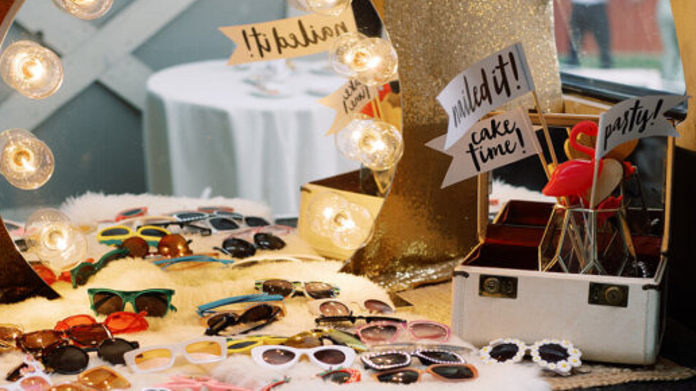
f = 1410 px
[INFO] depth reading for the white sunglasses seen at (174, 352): 2.05 meters
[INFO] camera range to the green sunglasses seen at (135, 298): 2.21 meters
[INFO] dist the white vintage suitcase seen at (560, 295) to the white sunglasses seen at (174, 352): 0.56 meters
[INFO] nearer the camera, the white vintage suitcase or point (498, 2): The white vintage suitcase
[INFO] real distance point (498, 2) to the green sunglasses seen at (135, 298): 0.82 meters
